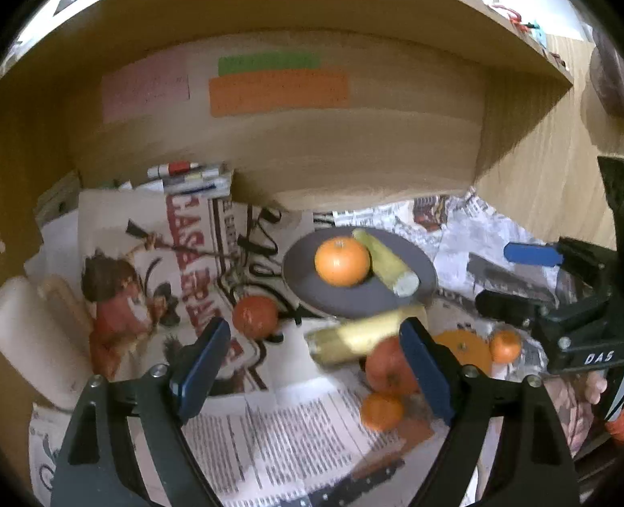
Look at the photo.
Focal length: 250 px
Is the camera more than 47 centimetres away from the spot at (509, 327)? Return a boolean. false
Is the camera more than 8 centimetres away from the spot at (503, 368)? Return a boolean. true
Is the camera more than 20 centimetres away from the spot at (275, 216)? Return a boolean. true
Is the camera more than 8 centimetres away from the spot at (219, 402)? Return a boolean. true
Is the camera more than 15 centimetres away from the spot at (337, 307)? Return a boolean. true
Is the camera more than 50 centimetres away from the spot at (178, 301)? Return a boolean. false
